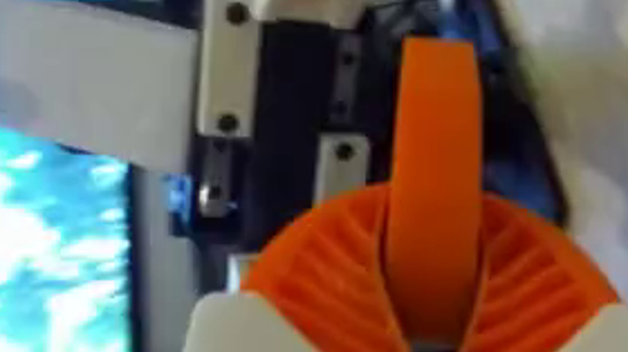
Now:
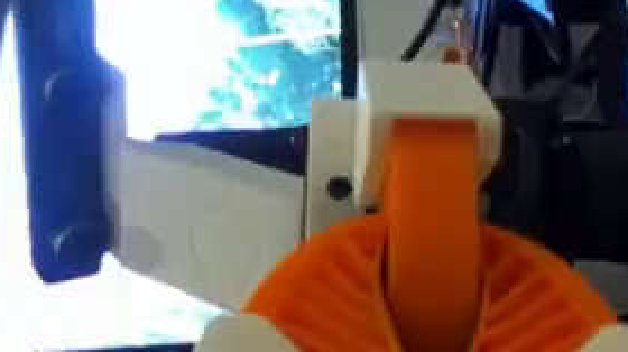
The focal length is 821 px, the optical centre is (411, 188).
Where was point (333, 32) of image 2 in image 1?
hidden
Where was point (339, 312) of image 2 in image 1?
on the gripper
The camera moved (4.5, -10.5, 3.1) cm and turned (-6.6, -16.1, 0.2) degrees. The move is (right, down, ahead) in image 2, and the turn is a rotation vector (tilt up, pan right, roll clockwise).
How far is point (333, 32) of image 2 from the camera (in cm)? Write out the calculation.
Same point in image 1: hidden, so can't triangulate
Depth ≈ 285.6 cm
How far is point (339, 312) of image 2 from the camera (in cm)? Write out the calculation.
Same point in image 1: it moves with the camera, so can't triangulate
Depth ≈ 13.3 cm
